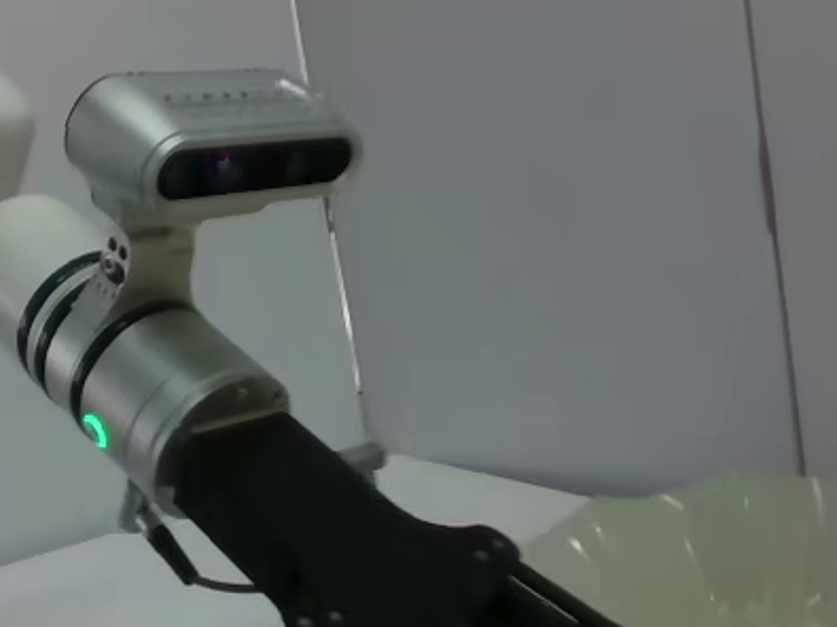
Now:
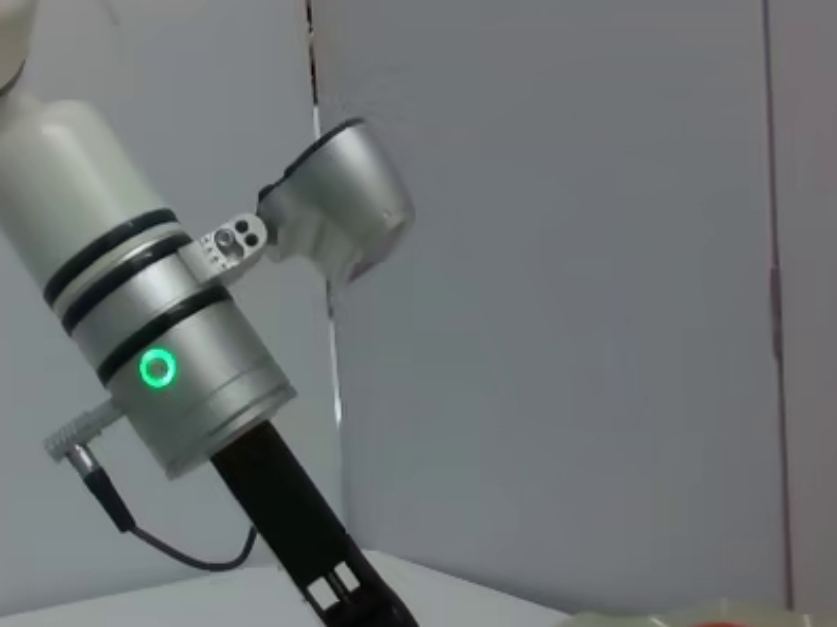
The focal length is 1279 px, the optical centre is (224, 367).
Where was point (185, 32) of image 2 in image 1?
out of view
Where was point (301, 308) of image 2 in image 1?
[301, 224]
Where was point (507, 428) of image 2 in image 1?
[513, 324]
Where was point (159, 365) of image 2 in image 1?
moved
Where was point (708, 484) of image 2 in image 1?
[713, 358]
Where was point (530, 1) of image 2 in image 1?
out of view
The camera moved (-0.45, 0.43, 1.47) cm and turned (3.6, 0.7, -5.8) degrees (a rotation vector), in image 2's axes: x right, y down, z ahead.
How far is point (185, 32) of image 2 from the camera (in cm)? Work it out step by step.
Same point in image 1: out of view, so can't triangulate
Estimated depth ≈ 95.4 cm
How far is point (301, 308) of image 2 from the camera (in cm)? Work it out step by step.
Same point in image 1: (301, 224)
Lens distortion: small
Corrected for the turn = (301, 224) rotated by (-3.6, -0.7, 5.8) degrees = (295, 313)
Parallax in x = 295 − 301 = -6 px, too small to triangulate
Estimated depth ≈ 101.4 cm
